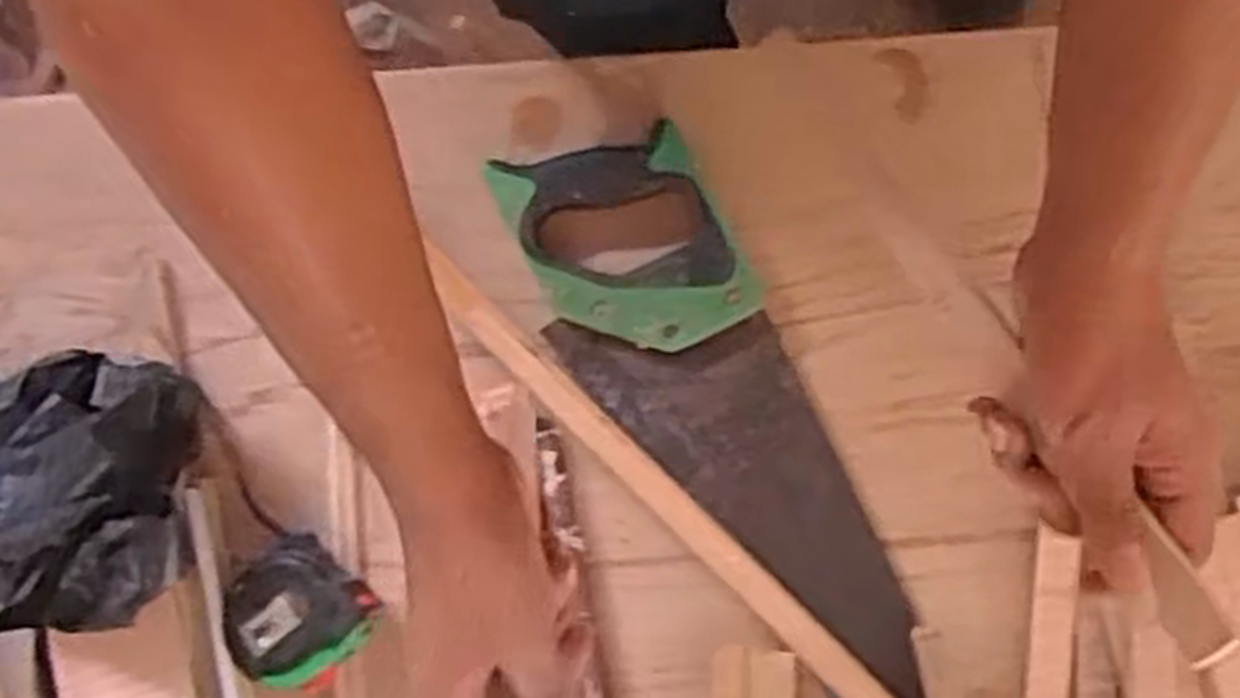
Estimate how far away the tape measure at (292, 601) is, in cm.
67.6
